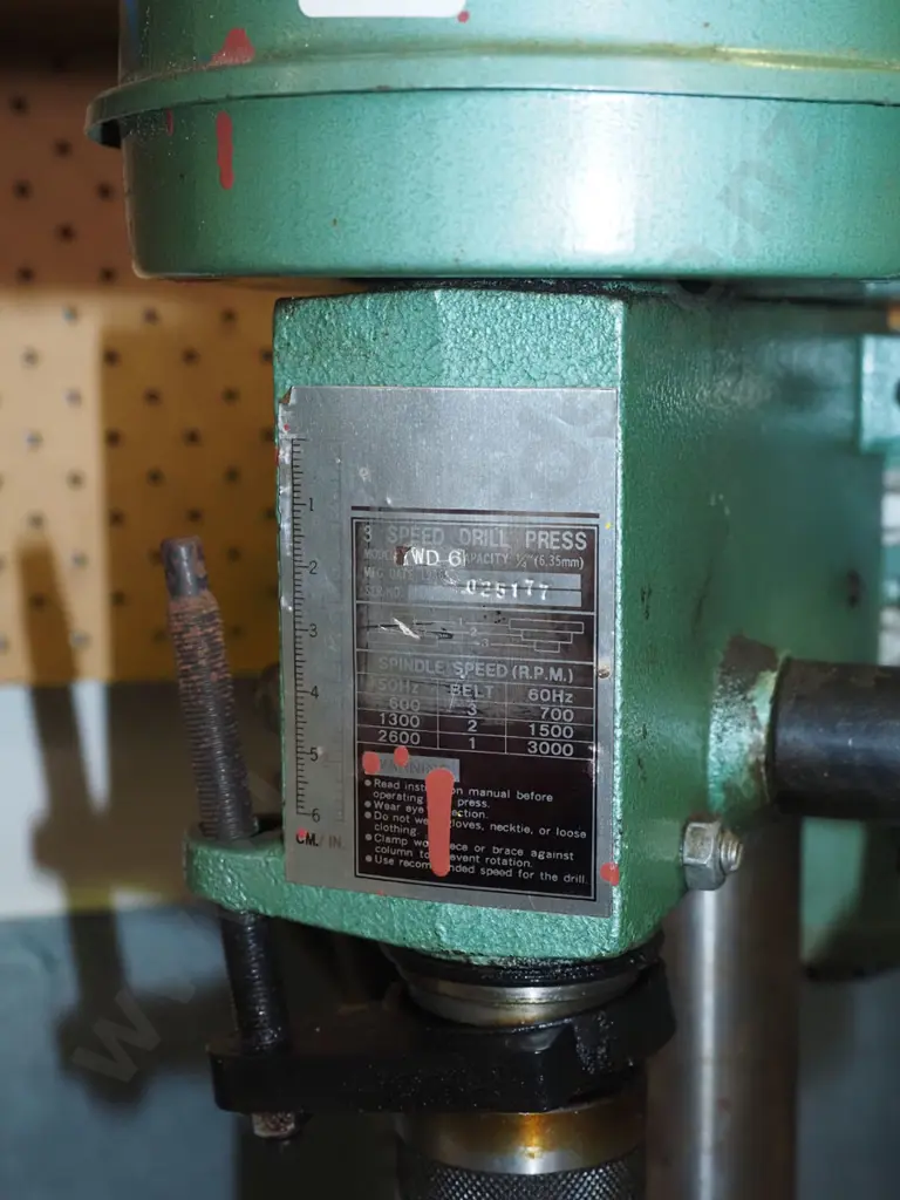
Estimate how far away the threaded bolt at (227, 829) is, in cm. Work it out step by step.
Edges: (178, 539), (284, 1138)
Actual size ~ 10.1 cm
Apparent size = sqrt((284 - 178)**2 + (1138 - 539)**2) = 608 px
Focal length ~ 1870 px
Depth = focal length * actual size / apparent size = 1870 * 10.1 / 608 = 31.1 cm
